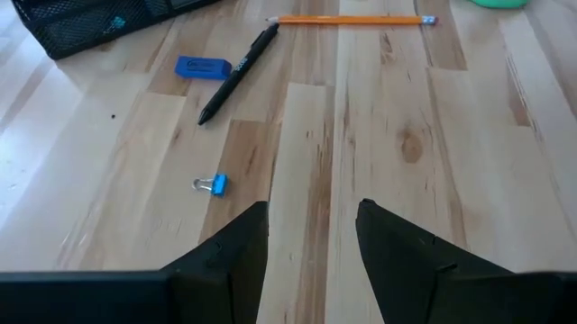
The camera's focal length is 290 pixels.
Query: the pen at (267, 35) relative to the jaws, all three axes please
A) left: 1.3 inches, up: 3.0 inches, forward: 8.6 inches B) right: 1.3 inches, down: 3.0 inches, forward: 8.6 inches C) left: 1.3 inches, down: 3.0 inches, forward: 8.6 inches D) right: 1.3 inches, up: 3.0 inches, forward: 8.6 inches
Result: A
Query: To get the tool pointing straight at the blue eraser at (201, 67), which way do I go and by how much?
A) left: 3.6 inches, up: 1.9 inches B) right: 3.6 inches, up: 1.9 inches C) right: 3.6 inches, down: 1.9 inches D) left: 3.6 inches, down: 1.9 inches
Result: A
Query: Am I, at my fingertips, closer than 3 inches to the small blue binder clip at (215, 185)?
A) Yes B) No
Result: B
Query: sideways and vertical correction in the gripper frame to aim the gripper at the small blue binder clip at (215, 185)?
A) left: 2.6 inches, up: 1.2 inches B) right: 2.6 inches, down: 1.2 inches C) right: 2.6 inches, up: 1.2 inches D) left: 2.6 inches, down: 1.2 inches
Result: D
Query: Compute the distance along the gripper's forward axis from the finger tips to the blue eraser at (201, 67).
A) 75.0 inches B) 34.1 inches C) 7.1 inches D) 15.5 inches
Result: C
